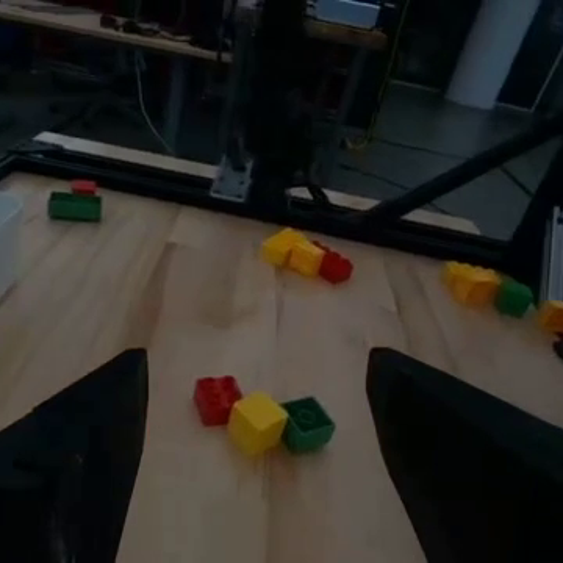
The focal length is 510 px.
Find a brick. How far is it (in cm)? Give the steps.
Position in the image: (308, 432)
Edges: (307, 397), (309, 451)
Apparent size = √((309 - 307)² + (451 - 397)²) = 54 px
Physical size ≈ 4.0 cm
Distance = focal length · physical size / apparent size = 510 · 4.0 / 54 = 37.8 cm
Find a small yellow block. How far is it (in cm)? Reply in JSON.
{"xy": [559, 311], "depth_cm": 58.9}
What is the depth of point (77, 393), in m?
0.08
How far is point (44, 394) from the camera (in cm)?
38.4
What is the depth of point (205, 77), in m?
3.60
